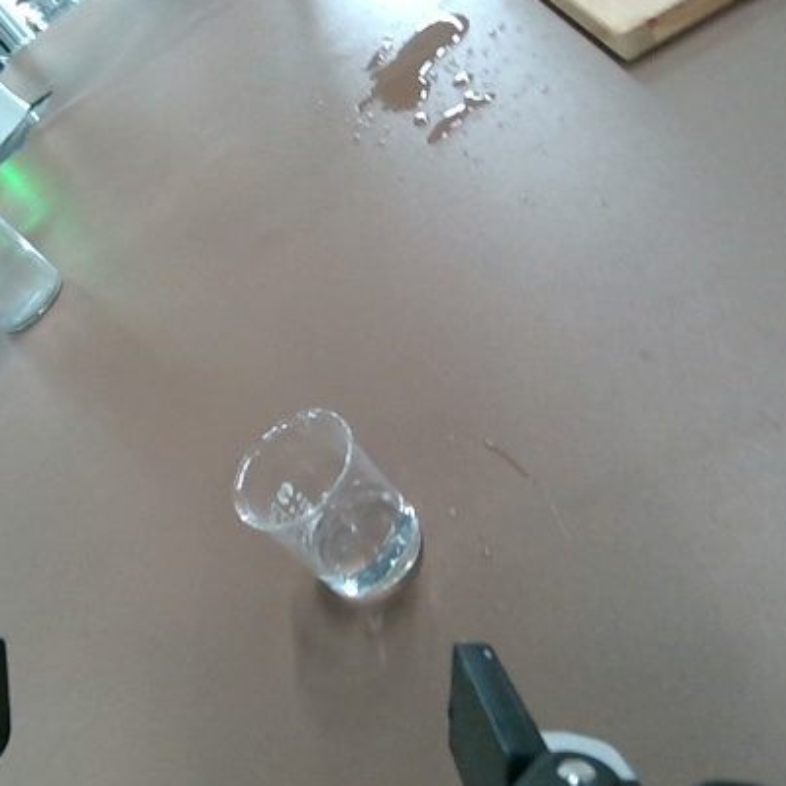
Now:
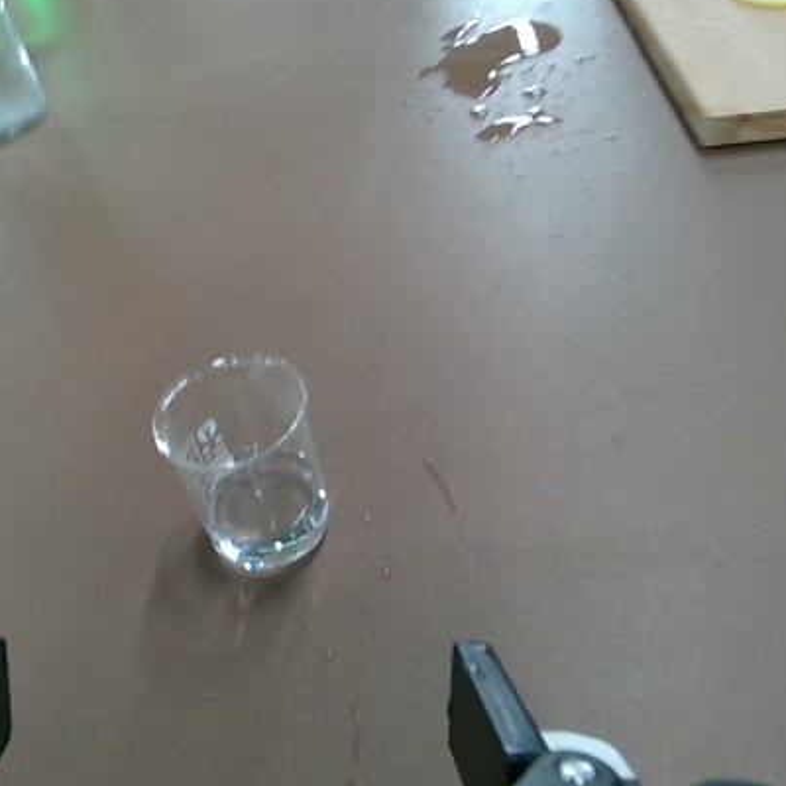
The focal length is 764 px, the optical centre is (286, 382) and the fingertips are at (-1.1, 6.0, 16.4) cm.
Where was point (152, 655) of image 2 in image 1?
[315, 702]
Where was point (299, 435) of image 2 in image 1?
[359, 465]
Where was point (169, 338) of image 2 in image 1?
[232, 428]
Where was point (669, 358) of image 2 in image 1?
[666, 261]
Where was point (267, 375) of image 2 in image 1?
[314, 426]
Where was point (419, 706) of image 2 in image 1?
[560, 657]
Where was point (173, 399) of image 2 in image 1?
[245, 479]
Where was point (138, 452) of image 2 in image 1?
[239, 533]
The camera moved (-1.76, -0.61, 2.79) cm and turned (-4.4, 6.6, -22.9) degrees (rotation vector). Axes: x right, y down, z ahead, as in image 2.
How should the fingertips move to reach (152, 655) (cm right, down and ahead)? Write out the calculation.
Match in image 1: (315, 702)
Lens distortion: small
Without the rotation = (315, 702) rotated by (4.4, -6.6, 22.9) degrees = (116, 609)
Disparity in y = 609 - 655 = -46 px
Pixels from centre = 609 - 382 = 227 px
Depth = (focal length * move down - pixels from centre * move ahead) / disparity = (764 * (-0.61) - 227 * 2.79) / (-46) = (-466.04 - 633.33) / (-46) = -1099.37 / (-46) = 23.9 cm
Right of the camera = (x - centre x) * depth / focal length = (152 - 286) * 23.9 / 764 = -4.2 cm
Down from the camera = (y - centre y) * depth / focal length = (655 - 382) * 23.9 / 764 = 8.5 cm
From the fingertips = (right, down, depth) - fingertips = (-4.2, 8.5, 23.9) - (-1.1, 6.0, 16.4) = (-3.1, 2.5, 7.5) cm
Between the fingers? no
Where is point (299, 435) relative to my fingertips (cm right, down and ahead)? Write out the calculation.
Match in image 1: (359, 465)
Lens distortion: small
Without the rotation = (359, 465) rotated by (4.4, -6.6, 22.9) degrees = (247, 412)
Disparity in x = 247 - 299 = -52 px
Pixels from centre = 247 - 286 = -39 px
Depth = (focal length * move right - pixels from centre * move ahead) / disparity = (764 * (-1.76) - (-39) * 2.79) / (-52) = (-1344.64 - (-108.81)) / (-52) = -1235.83 / (-52) = 23.8 cm
Right of the camera = (x - centre x) * depth / focal length = (299 - 286) * 23.8 / 764 = 0.4 cm
Down from the camera = (y - centre y) * depth / focal length = (435 - 382) * 23.8 / 764 = 1.7 cm
From the fingertips = (right, down, depth) - fingertips = (0.4, 1.7, 23.8) - (-1.1, 6.0, 16.4) = (1.5, -4.3, 7.4) cm
Between the fingers? no
